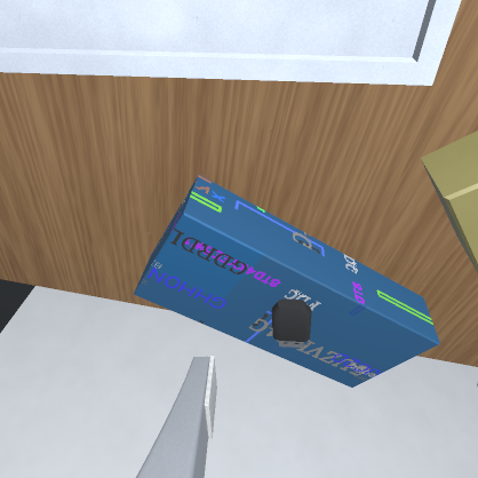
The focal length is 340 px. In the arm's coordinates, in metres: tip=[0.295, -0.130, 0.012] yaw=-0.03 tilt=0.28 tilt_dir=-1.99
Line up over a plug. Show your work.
Plug: pixel (291, 323)
Spot straight below the gripper: (326, 205)
Error right in the picture ≈ -0.016 m
Error up in the picture ≈ -0.045 m
Picture right, in the arm's axes = (cos(yaw), sin(yaw)) = (cos(-0.03), sin(-0.03)) = (1.000, -0.030)
Picture up, in the arm's axes = (-sin(yaw), cos(yaw)) = (0.030, 1.000)
Move = error right × picture right + error up × picture up = -0.016 × (1.000, -0.030) + (-0.045) × (0.030, 1.000) = (-0.017, -0.045) m
Target = tip + move = (0.295, -0.130) + (-0.017, -0.045) = (0.278, -0.175) m
Length of the move = √((-0.017)² + (-0.045)²) = 0.048 m
Lined up before the move (within 0.02 m)? 0.048 ≥ 0.02, so no
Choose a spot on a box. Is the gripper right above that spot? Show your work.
Box: pixel (270, 264)
Spot straight below the gripper: (326, 205)
Error right in the picture ≈ -0.027 m
Error up in the picture ≈ -0.012 m
Picture right, in the arm's axes = (cos(yaw), sin(yaw)) = (cos(-0.03), sin(-0.03)) = (1.000, -0.030)
Picture up, in the arm's axes = (-sin(yaw), cos(yaw)) = (0.030, 1.000)
Move = error right × picture right + error up × picture up = -0.027 × (1.000, -0.030) + (-0.012) × (0.030, 1.000) = (-0.027, -0.011) m
Target = tip + move = (0.295, -0.130) + (-0.027, -0.011) = (0.268, -0.141) m
Length of the move = √((-0.027)² + (-0.011)²) = 0.029 m
Lined up (within 0.02 m)? 0.029 ≥ 0.02, so no
